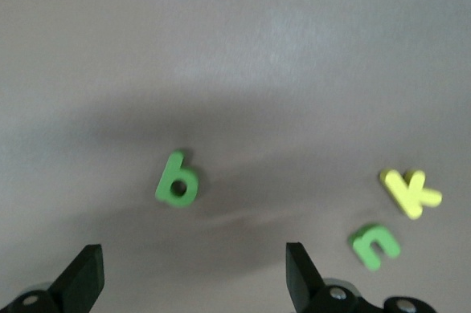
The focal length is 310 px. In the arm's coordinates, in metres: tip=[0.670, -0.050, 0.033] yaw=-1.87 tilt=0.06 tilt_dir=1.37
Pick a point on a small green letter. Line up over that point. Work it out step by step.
Small green letter: at (177, 189)
Spot straight below the gripper: (201, 221)
Error right in the image ≈ -0.015 m
Error up in the image ≈ 0.021 m
Image right, in the arm's axes = (cos(yaw), sin(yaw)) = (cos(-1.87), sin(-1.87)) = (-0.295, -0.956)
Image up, in the arm's axes = (-sin(yaw), cos(yaw)) = (0.956, -0.295)
Move = error right × image right + error up × image up = -0.015 × (-0.295, -0.956) + 0.021 × (0.956, -0.295) = (0.025, 0.008) m
Target = tip + move = (0.670, -0.050) + (0.025, 0.008) = (0.695, -0.042) m
Distance to move = √(0.025² + 0.008²) = 0.026 m
Lined up before moving (within 0.02 m)? 0.026 ≥ 0.02, so no
